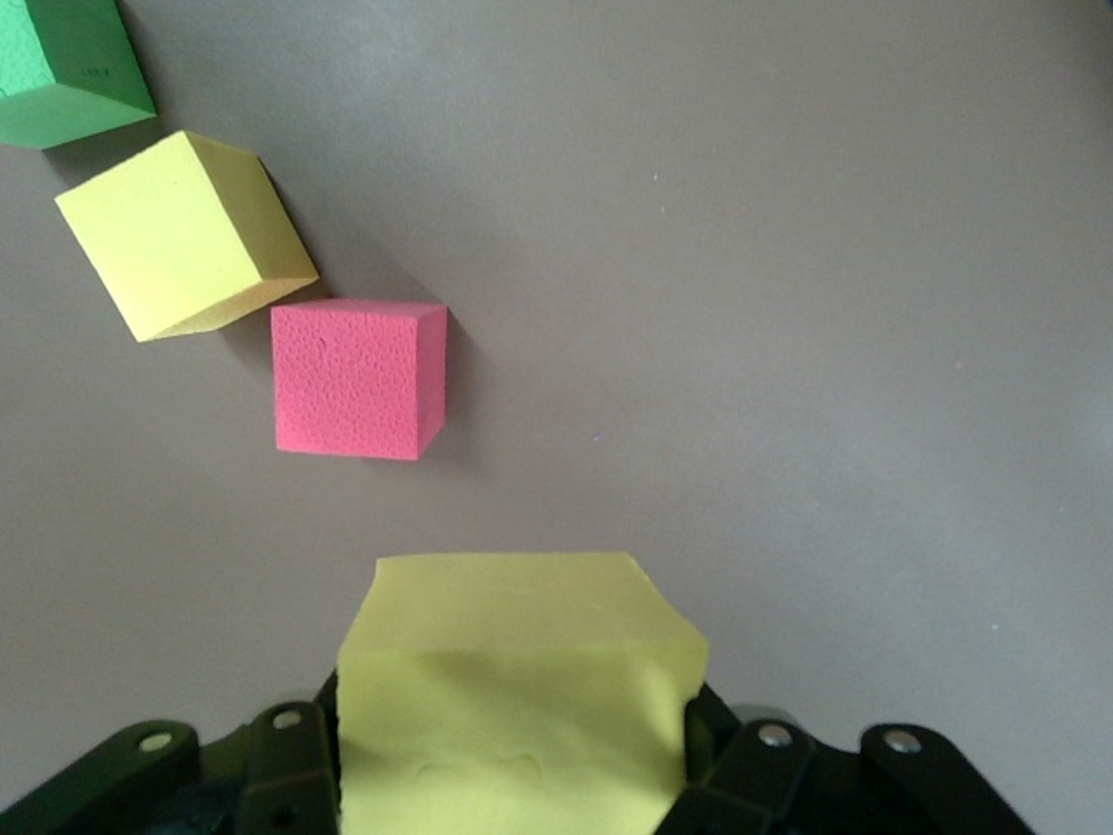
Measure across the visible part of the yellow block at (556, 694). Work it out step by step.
True size ~ 6.2 cm
Endpoints: (339, 694), (696, 694)
Size in pixels = 696 - 339 = 357 px
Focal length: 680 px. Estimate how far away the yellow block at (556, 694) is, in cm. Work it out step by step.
Distance from the camera = focal length * true size / size in pixels = 680 * 6.2 / 357 = 11.8 cm
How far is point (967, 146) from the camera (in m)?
0.305
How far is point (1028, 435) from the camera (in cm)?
33.8
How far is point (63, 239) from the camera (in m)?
0.321
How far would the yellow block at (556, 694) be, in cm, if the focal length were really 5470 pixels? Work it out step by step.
Distance from the camera = focal length * true size / size in pixels = 5470 * 6.2 / 357 = 95.0 cm
